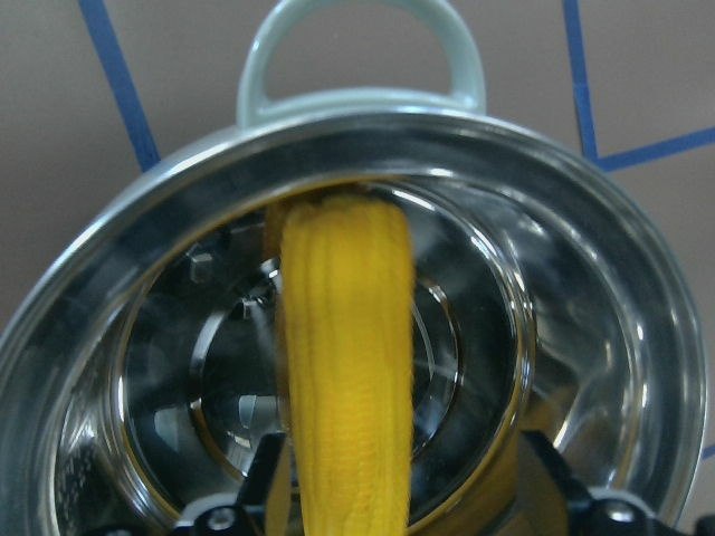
To be in line with the corn @ (346, 256), the fingertips should slide 1.7 cm to the left.
For the fingertips to be even with the corn @ (346, 256), the arm must advance 2.6 cm.
Relative to where the jaws point in the wrist view, the corn @ (346, 256) is 6.0 cm up.
